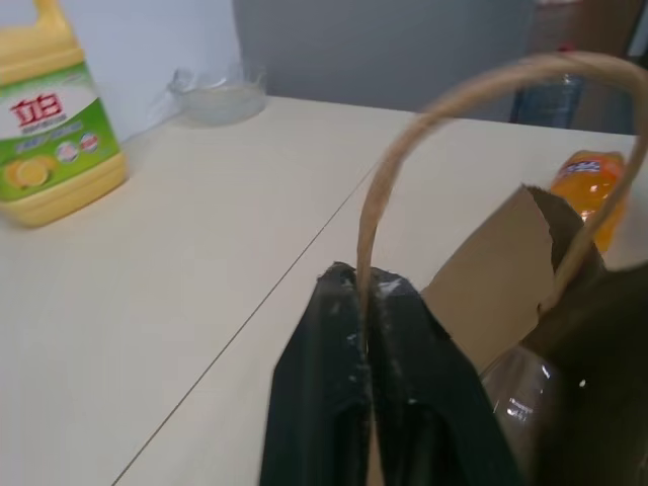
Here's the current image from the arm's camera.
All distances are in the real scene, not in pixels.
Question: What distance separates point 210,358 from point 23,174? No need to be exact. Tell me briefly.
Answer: The straight-line distance between point 210,358 and point 23,174 is 32 cm.

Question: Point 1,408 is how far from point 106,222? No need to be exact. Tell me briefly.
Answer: Straight-line distance, point 106,222 to point 1,408: 24 cm.

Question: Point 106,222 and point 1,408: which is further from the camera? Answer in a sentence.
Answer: Checking point 106,222 against point 1,408, the farther from the camera turns out to be point 106,222.

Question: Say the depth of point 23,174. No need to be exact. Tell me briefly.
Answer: Looking through the camera, point 23,174 is about 43 cm away.

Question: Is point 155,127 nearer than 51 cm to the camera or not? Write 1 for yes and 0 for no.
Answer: 0

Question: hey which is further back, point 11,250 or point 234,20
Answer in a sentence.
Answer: Between point 234,20 and point 11,250, the one that lies farther from the camera is point 234,20.

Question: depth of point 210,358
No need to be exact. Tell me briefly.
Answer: Along the camera's viewing axis, point 210,358 is 29 cm out.

